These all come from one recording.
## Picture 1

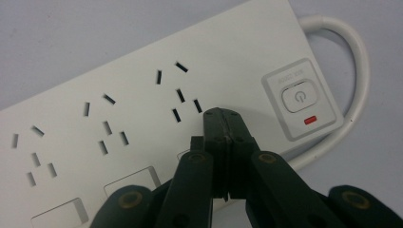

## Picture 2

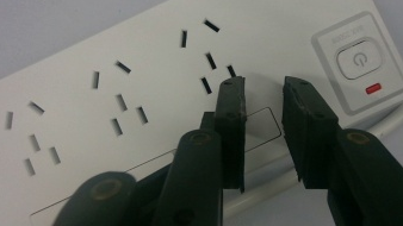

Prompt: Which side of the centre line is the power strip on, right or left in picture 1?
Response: left

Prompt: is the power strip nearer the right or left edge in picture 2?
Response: left

